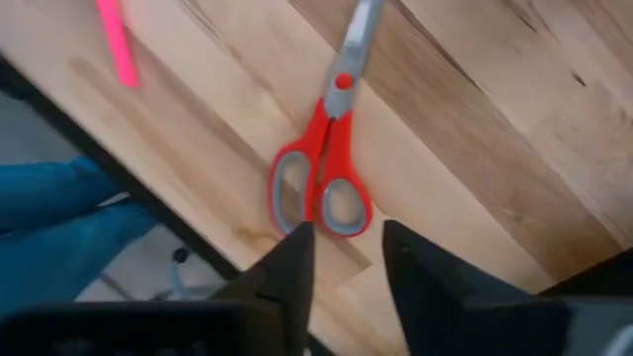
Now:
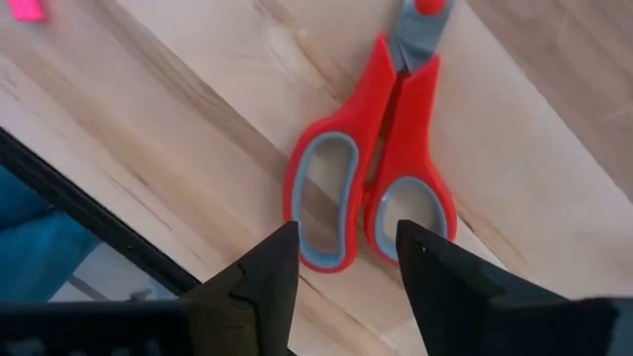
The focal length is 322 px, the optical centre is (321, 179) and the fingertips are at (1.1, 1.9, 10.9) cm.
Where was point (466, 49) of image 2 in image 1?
[366, 107]
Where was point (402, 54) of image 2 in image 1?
[331, 109]
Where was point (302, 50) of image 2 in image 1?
[278, 105]
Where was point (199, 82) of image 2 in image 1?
[220, 120]
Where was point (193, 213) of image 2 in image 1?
[212, 198]
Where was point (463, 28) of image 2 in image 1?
[363, 95]
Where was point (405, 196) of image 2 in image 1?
[341, 190]
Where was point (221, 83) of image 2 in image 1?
[232, 121]
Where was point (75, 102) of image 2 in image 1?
[149, 132]
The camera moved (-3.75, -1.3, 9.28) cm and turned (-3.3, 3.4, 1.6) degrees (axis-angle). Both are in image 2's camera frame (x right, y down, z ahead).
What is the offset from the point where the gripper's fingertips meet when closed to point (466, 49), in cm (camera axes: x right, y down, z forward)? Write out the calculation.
Match in image 1: (366, 107)
Lens distortion: small
With the camera's turn undone = (366, 107) rotated by (3.3, -3.4, -1.6) degrees = (345, 87)
Disparity in x = 345 − 466 = -121 px
Pixels from centre = 345 − 321 = 24 px
Depth = (focal length × move right − pixels from centre × move ahead) ÷ disparity = (322 × (-3.75) − 24 × 9.28) ÷ (-121) = (-1207.5 − 222.72) ÷ (-121) = -1430.22 ÷ (-121) = 11.8 cm
Right of the camera = (x − centre x) × depth ÷ focal length = (466 − 321) × 11.8 ÷ 322 = 5.3 cm
Down from the camera = (y − centre y) × depth ÷ focal length = (49 − 179) × 11.8 ÷ 322 = -4.8 cm
From the fingertips = (right, down, depth) − fingertips = (5.3, -4.8, 11.8) − (1.1, 1.9, 10.9) = (4.2, -6.7, 0.9) cm
Would closing now pinch that exact spot? no
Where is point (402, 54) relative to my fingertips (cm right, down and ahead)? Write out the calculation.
Match in image 1: (331, 109)
Lens distortion: small
With the camera's turn undone = (331, 109) rotated by (3.3, -3.4, -1.6) degrees = (310, 89)
Disparity in x = 310 − 402 = -92 px
Pixels from centre = 310 − 321 = -11 px
Depth = (focal length × move right − pixels from centre × move ahead) ÷ disparity = (322 × (-3.75) − (-11) × 9.28) ÷ (-92) = (-1207.5 − (-102.08)) ÷ (-92) = -1105.42 ÷ (-92) = 12.0 cm
Right of the camera = (x − centre x) × depth ÷ focal length = (402 − 321) × 12.0 ÷ 322 = 3.0 cm
Down from the camera = (y − centre y) × depth ÷ focal length = (54 − 179) × 12.0 ÷ 322 = -4.7 cm
From the fingertips = (right, down, depth) − fingertips = (3.0, -4.7, 12.0) − (1.1, 1.9, 10.9) = (1.9, -6.6, 1.1) cm
Would closing now pinch that exact spot? no
